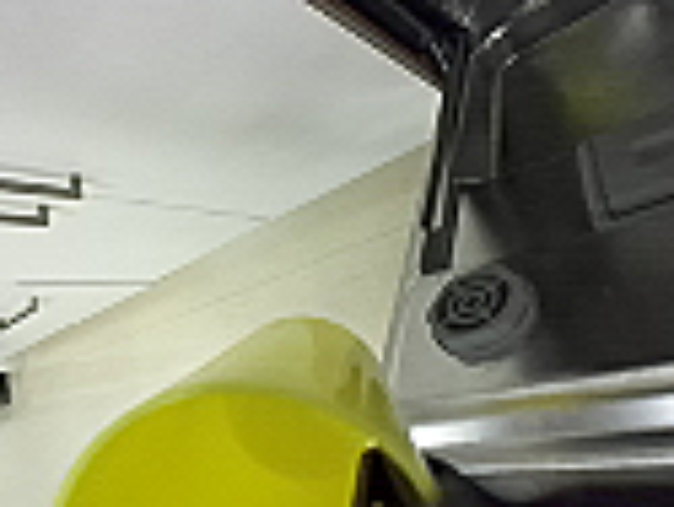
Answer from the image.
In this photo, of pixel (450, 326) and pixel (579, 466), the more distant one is pixel (450, 326).
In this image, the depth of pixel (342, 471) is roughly 134 mm.
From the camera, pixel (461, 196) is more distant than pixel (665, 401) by 214 mm.
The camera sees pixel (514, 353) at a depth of 222 mm.
